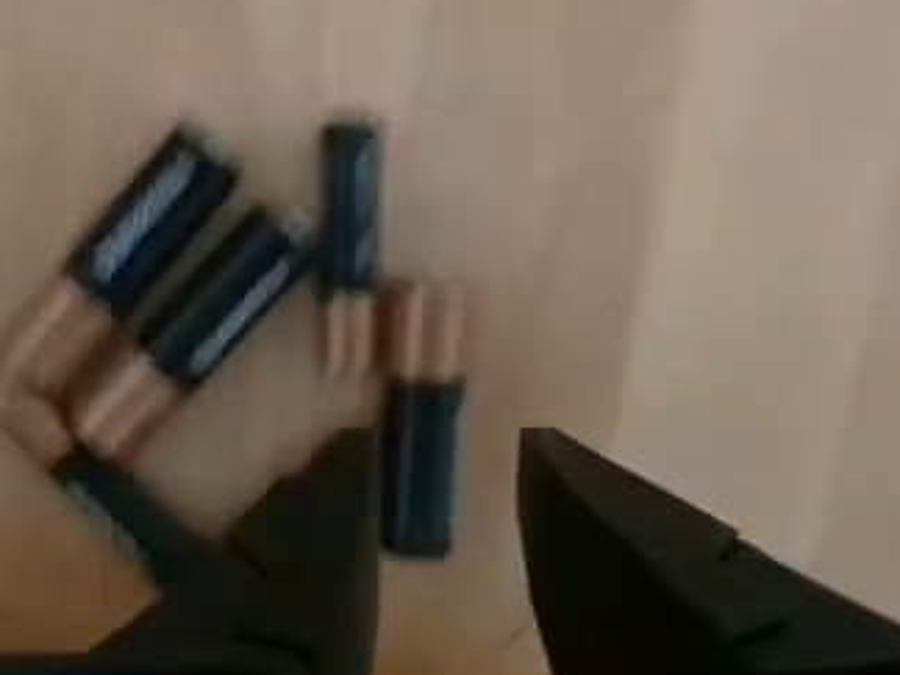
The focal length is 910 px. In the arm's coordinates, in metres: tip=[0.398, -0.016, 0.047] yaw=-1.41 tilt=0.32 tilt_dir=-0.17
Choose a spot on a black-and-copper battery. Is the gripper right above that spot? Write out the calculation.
Black-and-copper battery: pixel (426, 309)
Where the gripper would land: (393, 404)
Offset right in the picture ≈ 0.006 m
Offset up in the picture ≈ 0.016 m
Picture right, in the arm's axes = (cos(yaw), sin(yaw)) = (cos(-1.41), sin(-1.41)) = (0.160, -0.987)
Picture up, in the arm's axes = (-sin(yaw), cos(yaw)) = (0.987, 0.160)
Move = offset right × picture right + offset up × picture up = 0.006 × (0.160, -0.987) + 0.016 × (0.987, 0.160) = (0.017, -0.003) m
Goal = tip + move = (0.398, -0.016) + (0.017, -0.003) = (0.415, -0.019) m
Length of the move = √(0.017² + (-0.003)²) = 0.017 m
Lined up (within 0.02 m)? 0.017 < 0.02, so yes
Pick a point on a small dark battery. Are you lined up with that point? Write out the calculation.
Small dark battery: pixel (179, 190)
Where the gripper would land: (393, 404)
Offset right in the picture ≈ -0.035 m
Offset up in the picture ≈ 0.035 m
Picture right, in the arm's axes = (cos(yaw), sin(yaw)) = (cos(-1.41), sin(-1.41)) = (0.160, -0.987)
Picture up, in the arm's axes = (-sin(yaw), cos(yaw)) = (0.987, 0.160)
Move = offset right × picture right + offset up × picture up = -0.035 × (0.160, -0.987) + 0.035 × (0.987, 0.160) = (0.029, 0.040) m
Goal = tip + move = (0.398, -0.016) + (0.029, 0.040) = (0.427, 0.024) m
Length of the move = √(0.029² + 0.040²) = 0.049 m
Lined up (within 0.02 m)? 0.049 ≥ 0.02, so no
